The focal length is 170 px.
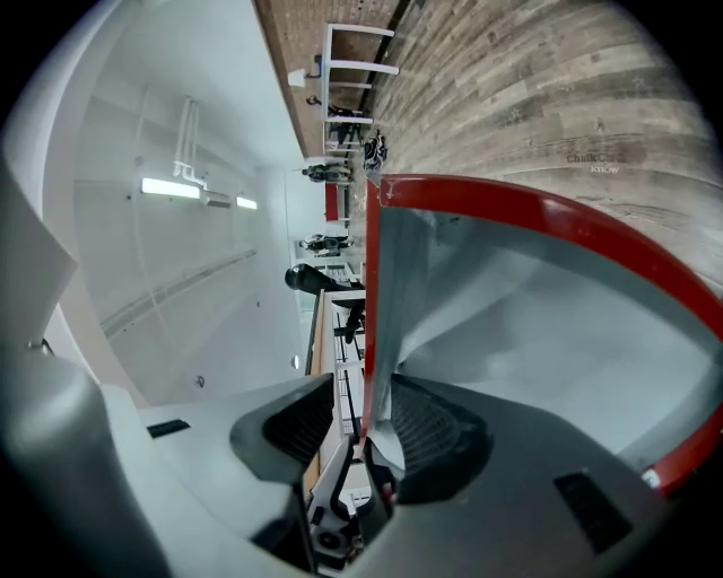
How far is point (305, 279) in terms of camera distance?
4.735 feet

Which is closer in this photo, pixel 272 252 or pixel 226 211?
pixel 226 211

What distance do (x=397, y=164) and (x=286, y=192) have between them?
5008mm

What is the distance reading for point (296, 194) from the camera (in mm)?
5080

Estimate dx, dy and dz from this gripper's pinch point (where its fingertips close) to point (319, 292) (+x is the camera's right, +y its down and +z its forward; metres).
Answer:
(-0.351, -0.051, 1.338)

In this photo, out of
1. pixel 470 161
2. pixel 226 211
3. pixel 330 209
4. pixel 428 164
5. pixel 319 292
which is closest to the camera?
pixel 470 161

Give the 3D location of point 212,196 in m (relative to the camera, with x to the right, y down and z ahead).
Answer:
(-2.697, -1.754, 2.288)

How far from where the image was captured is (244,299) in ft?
14.583

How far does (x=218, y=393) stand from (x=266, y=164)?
6439 mm

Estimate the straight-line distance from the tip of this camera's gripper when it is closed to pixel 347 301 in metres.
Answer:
1.430

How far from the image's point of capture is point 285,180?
479.3 cm

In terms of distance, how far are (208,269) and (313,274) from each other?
321.0cm

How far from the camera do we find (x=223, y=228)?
3.506m

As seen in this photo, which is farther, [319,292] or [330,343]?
[319,292]

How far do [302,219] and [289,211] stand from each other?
0.513 m

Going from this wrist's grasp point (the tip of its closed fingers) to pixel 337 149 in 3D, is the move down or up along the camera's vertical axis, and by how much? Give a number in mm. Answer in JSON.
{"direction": "up", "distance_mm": 2970}

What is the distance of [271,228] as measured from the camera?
5.402 m

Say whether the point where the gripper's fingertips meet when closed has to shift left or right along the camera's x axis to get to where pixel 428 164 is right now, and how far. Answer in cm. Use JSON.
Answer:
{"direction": "right", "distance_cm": 47.4}

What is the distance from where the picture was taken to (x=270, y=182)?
473.7cm

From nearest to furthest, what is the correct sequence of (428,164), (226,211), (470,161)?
(470,161) < (428,164) < (226,211)

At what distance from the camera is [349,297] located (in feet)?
4.262

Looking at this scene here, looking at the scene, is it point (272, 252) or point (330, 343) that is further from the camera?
point (272, 252)

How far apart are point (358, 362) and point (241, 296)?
4.412 meters

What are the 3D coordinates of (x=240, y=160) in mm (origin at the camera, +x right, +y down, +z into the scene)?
(-3255, -3570, 3341)

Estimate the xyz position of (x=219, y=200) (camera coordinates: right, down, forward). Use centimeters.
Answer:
(-273.7, -180.0, 251.3)

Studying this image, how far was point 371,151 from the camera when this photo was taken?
71.90 inches

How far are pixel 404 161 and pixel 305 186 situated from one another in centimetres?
495.8
